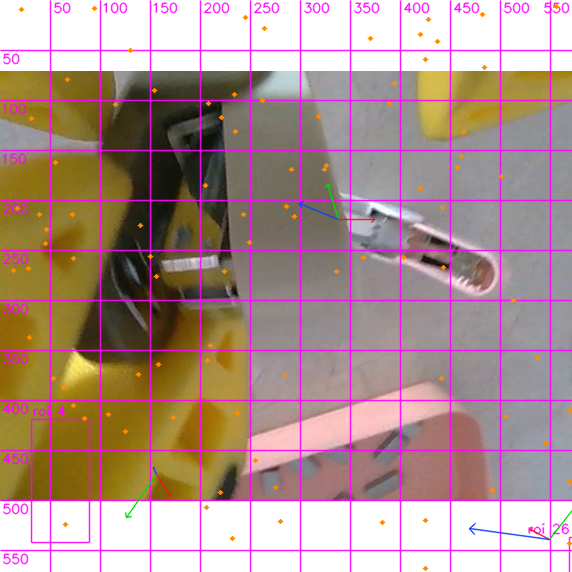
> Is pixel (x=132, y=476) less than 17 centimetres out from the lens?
Yes
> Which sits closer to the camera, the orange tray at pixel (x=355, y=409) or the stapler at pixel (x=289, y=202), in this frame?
Looks like the stapler.
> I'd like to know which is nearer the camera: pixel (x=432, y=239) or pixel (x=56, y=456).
Pixel (x=56, y=456), I think.
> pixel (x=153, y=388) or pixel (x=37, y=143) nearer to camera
Pixel (x=153, y=388) is in front.
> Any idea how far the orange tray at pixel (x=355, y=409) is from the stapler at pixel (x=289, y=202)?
Approximately 29.0 centimetres.
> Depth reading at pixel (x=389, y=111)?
Looks like 28.6 centimetres.
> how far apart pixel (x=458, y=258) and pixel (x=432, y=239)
Roughly 1.8 centimetres in a straight line.
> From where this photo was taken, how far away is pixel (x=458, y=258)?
Pixel (x=458, y=258) sits about 26.8 centimetres away.
